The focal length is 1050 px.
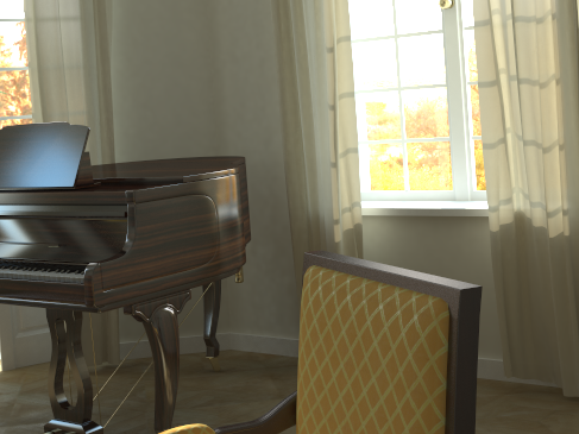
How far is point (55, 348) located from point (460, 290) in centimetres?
316

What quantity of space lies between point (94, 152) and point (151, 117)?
1.37 ft

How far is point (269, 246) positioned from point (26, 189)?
196 cm

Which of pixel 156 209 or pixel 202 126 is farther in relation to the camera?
pixel 202 126

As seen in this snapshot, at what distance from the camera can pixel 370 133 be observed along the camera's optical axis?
6.00 meters

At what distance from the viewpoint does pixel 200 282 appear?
4.34 metres

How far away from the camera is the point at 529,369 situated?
5197 millimetres

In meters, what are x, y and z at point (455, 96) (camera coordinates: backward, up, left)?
(-5.63, 0.64, -0.88)

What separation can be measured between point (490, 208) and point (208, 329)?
172 centimetres

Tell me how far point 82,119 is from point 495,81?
2376 millimetres

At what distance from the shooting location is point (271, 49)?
594cm

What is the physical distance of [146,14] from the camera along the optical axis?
6130 mm

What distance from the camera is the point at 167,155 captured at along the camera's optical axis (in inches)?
245

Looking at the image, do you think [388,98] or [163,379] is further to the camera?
[388,98]

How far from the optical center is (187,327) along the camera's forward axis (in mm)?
6342

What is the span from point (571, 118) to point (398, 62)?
1267mm

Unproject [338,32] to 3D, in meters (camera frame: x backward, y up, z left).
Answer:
(-5.45, 0.96, -0.25)

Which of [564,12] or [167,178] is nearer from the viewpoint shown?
[167,178]

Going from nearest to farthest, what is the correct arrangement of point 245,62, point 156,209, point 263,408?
point 156,209
point 263,408
point 245,62

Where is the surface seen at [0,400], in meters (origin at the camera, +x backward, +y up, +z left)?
(-5.55, -0.96, 1.52)

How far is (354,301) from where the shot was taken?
7.30 ft

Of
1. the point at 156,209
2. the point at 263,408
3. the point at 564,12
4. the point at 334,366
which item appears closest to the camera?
the point at 334,366

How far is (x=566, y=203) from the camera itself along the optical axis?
484cm
